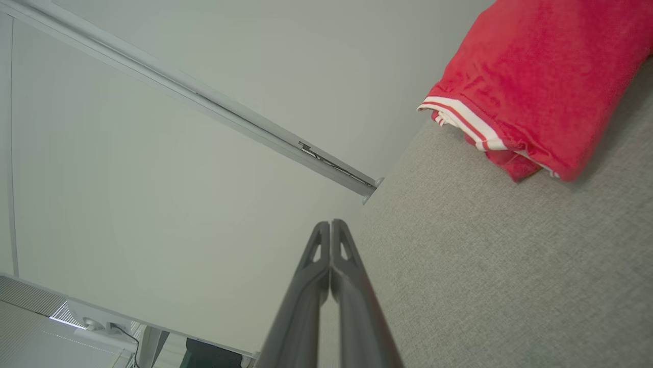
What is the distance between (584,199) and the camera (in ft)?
0.489

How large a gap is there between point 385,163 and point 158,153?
26.64 inches

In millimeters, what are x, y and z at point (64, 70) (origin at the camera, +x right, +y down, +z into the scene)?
(-685, -353, 627)

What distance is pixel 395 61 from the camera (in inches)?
24.41

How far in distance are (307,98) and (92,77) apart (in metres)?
0.571

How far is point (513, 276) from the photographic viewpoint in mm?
167

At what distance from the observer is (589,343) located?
12.0 cm

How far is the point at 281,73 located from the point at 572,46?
602 millimetres

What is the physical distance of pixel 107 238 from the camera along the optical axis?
0.892m

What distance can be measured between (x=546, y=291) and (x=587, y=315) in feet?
0.075

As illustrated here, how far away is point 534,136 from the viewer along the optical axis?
0.546 feet

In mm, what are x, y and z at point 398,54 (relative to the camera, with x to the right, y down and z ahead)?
(184, -369, 613)

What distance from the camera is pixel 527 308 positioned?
0.151 meters

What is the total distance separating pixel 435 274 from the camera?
225mm

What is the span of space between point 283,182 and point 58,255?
0.942m

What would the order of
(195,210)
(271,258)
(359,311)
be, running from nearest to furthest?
(359,311), (195,210), (271,258)

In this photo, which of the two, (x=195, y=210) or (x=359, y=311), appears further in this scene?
(x=195, y=210)

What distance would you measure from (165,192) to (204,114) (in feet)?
0.992

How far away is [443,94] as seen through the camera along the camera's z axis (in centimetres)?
26.7

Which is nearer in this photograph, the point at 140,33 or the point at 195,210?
the point at 140,33

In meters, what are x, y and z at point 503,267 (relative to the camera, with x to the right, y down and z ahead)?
(0.127, 0.045, 0.175)

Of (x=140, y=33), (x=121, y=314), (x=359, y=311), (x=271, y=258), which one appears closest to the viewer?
(x=359, y=311)

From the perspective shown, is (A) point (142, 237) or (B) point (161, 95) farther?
(A) point (142, 237)
